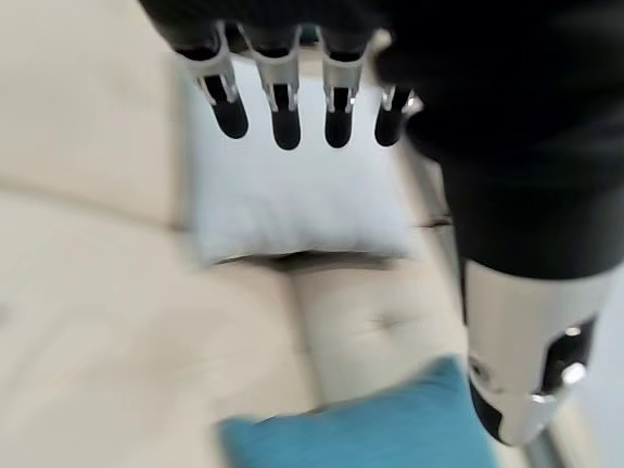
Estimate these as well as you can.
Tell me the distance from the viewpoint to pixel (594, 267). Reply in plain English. Relative to the camera, pixel (594, 267) sits at a depth of 8.7 centimetres.
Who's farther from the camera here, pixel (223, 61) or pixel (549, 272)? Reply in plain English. Given pixel (223, 61) and pixel (549, 272), the farther one from the lens is pixel (223, 61).
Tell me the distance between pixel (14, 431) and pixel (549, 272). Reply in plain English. The Euclidean distance from pixel (14, 431) to pixel (549, 272) measures 34.5 centimetres.
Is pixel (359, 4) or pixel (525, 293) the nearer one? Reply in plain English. Between pixel (359, 4) and pixel (525, 293), the lens is nearest to pixel (359, 4).
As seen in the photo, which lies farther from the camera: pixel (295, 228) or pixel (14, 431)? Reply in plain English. In this photo, of pixel (295, 228) and pixel (14, 431), the more distant one is pixel (295, 228).
